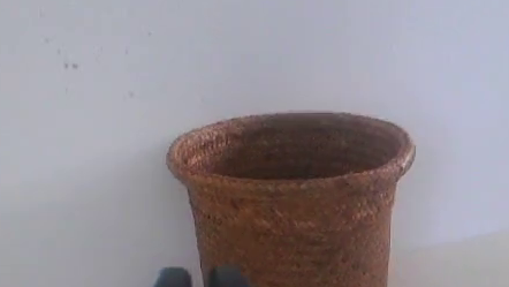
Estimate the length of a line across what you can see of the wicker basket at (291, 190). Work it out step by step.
Real size ≈ 20.1 cm
Edges: (193, 215), (388, 246)
Size in pixels = √((388 − 193)² + (246 − 215)²) = 197 px
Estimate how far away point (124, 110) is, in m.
0.68
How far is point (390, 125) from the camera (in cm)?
63.7
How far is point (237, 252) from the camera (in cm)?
56.2
